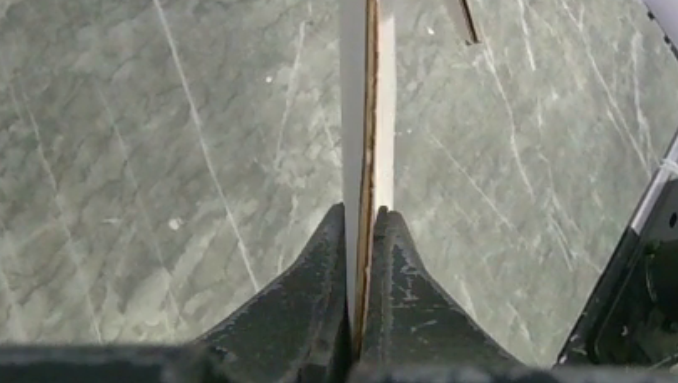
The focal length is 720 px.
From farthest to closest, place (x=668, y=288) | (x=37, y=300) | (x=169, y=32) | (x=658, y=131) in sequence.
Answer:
(x=658, y=131)
(x=668, y=288)
(x=169, y=32)
(x=37, y=300)

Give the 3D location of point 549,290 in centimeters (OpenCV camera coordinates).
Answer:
(14.1, 6.5, 47.6)

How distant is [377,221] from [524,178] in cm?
38.0

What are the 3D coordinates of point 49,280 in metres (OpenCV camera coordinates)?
(-0.120, 0.036, 0.316)

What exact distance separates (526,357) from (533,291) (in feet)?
0.140

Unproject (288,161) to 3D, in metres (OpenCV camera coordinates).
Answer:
(-0.026, -0.017, 0.393)

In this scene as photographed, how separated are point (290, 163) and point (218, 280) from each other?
0.075 metres

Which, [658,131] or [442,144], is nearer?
[442,144]

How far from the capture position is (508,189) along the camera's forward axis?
0.479 m

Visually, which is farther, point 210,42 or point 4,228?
point 210,42

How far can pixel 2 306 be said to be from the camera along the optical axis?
30.4cm

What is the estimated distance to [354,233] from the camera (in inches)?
4.90

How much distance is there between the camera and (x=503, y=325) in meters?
0.445

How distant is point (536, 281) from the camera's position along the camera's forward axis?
1.545ft

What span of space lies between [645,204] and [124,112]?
1.335ft

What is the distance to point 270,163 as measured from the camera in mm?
386

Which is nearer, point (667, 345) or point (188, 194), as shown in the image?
point (188, 194)

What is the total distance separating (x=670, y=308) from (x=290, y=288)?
473 mm

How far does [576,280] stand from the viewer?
494mm

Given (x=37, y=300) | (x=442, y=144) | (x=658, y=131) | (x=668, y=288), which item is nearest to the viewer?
(x=37, y=300)

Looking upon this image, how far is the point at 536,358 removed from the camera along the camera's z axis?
453mm

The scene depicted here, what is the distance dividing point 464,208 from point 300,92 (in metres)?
0.129

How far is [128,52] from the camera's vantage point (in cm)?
35.9
